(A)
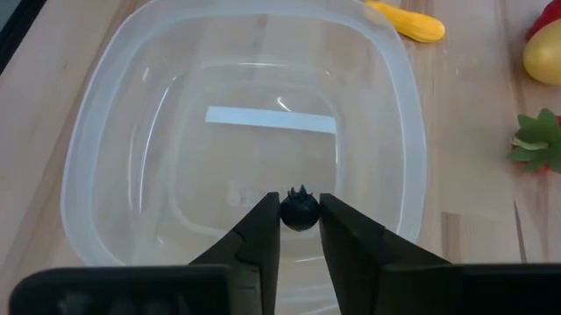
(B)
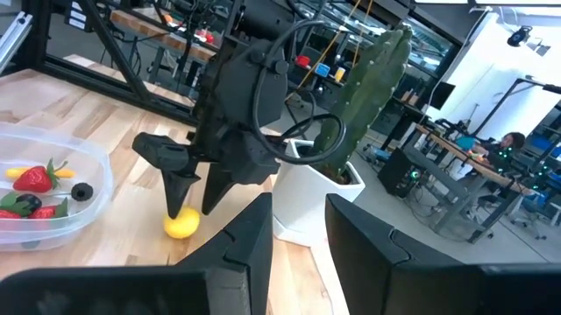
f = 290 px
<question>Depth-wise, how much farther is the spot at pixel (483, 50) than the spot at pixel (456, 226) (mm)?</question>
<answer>Depth difference is 1061 mm.</answer>
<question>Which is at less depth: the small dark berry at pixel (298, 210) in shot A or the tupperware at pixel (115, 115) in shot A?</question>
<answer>The closer one is the small dark berry.</answer>
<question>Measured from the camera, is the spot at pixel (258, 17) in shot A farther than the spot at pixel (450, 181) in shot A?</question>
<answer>yep</answer>
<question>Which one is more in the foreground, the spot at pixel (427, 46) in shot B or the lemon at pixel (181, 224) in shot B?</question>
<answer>The lemon at pixel (181, 224) in shot B is nearer.</answer>
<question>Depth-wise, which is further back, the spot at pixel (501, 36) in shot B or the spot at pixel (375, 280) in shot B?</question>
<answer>Farther: the spot at pixel (501, 36) in shot B</answer>
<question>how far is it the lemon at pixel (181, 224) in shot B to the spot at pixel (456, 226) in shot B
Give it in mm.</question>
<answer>They're about 3878 mm apart.</answer>
